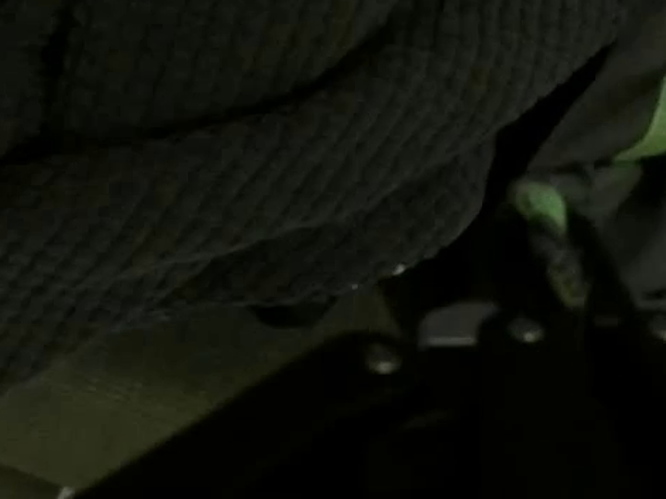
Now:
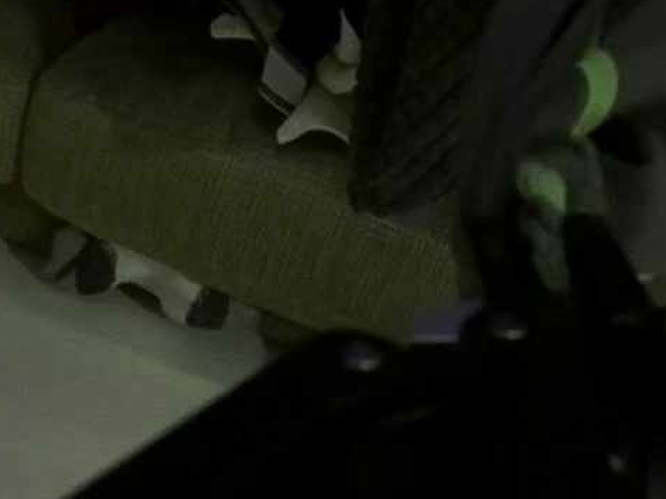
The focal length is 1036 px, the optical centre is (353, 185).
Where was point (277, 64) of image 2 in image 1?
out of view
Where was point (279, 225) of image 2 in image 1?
out of view
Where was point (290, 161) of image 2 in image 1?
out of view
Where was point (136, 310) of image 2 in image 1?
out of view
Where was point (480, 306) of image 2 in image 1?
on the gripper
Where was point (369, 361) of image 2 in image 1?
on the gripper
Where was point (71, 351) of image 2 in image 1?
out of view
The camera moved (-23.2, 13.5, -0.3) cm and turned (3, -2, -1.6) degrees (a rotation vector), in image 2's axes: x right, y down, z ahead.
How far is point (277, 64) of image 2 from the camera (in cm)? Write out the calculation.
Same point in image 1: out of view, so can't triangulate
Estimated depth: about 72.7 cm
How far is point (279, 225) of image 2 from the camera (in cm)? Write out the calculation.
Same point in image 1: out of view, so can't triangulate
Estimated depth: about 75.0 cm
